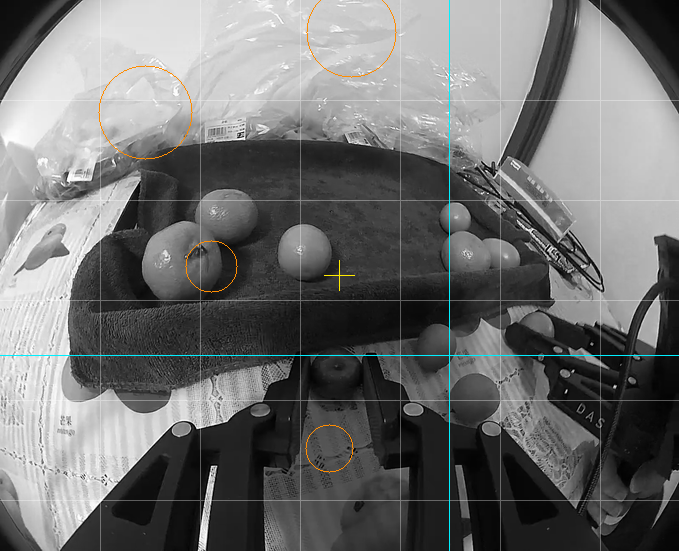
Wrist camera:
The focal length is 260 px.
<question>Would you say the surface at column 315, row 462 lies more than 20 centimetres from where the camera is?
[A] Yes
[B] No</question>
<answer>B</answer>
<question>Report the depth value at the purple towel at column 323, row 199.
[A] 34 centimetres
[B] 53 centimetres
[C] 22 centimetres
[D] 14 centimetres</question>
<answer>C</answer>
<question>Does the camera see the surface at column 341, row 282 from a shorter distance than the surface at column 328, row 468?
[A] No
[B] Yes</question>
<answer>A</answer>
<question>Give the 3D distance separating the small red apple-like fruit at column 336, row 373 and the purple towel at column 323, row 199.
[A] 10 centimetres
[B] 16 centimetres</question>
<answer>B</answer>
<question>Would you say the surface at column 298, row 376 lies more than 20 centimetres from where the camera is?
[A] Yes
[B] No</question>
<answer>B</answer>
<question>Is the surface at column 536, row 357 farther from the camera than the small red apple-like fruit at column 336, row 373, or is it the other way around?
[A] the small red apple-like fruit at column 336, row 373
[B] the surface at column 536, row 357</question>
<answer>B</answer>
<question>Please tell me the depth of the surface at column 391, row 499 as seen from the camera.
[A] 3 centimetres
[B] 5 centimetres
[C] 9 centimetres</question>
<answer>C</answer>
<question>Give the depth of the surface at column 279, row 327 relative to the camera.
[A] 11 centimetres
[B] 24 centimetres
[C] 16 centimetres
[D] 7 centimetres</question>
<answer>A</answer>
